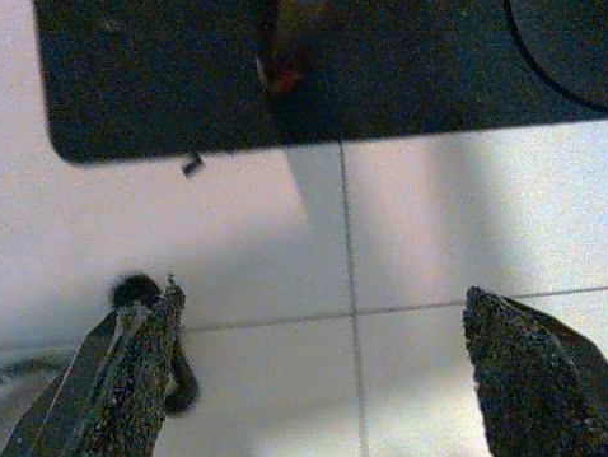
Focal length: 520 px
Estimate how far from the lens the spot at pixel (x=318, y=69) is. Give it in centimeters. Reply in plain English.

The z-distance from the camera to the spot at pixel (x=318, y=69) is 72.0 cm.

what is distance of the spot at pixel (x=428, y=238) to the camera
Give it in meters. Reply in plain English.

The distance between the lens and the spot at pixel (x=428, y=238) is 0.721 m.

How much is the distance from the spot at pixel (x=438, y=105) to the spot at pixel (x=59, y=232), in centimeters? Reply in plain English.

The segment joining the spot at pixel (x=438, y=105) and the spot at pixel (x=59, y=232) has a length of 53.8 cm.

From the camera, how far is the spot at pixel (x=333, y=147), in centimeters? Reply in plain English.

The depth of the spot at pixel (x=333, y=147) is 70.4 cm.

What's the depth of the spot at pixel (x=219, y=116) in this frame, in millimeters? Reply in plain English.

The camera is separated from the spot at pixel (x=219, y=116) by 687 mm.

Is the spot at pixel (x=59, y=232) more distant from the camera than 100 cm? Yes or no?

no

